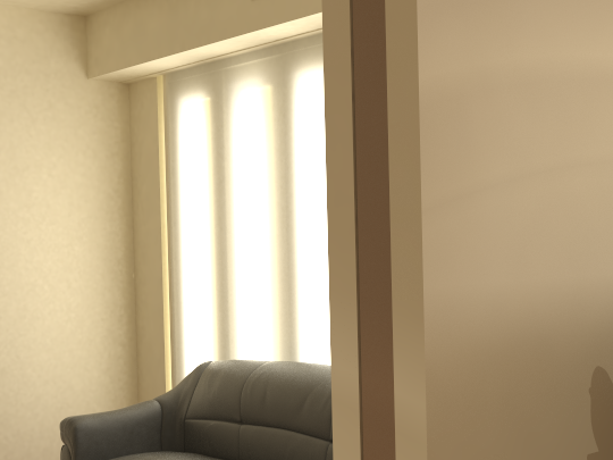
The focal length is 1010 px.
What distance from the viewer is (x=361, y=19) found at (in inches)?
32.5

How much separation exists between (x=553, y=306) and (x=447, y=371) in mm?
146

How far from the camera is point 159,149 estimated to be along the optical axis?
21.1 feet

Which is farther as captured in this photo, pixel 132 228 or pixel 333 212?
pixel 132 228

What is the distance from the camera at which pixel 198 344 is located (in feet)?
20.0

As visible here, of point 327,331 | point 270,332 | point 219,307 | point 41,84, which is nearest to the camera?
point 327,331

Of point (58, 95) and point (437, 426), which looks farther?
point (58, 95)

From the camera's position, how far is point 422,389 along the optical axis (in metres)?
0.78

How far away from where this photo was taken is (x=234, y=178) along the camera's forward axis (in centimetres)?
578

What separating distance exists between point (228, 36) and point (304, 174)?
82 centimetres

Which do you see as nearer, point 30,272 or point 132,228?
point 30,272

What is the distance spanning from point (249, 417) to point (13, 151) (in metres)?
2.37

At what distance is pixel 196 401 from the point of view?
5.37m

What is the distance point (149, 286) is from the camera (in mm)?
6535

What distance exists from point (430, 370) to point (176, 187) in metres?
5.54

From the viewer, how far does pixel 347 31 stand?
84cm

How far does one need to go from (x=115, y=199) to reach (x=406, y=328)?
5.97 metres

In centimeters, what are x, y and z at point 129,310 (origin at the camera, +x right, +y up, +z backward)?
(-117, -53, -665)

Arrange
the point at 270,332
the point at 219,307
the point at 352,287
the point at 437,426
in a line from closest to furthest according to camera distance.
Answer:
the point at 437,426 → the point at 352,287 → the point at 270,332 → the point at 219,307

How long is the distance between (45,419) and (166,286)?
3.64 feet

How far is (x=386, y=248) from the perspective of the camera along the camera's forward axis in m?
0.81

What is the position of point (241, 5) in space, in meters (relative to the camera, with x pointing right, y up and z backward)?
(-0.34, 1.16, -5.23)

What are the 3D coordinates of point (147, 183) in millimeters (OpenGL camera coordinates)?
(-1031, 300, -6533)
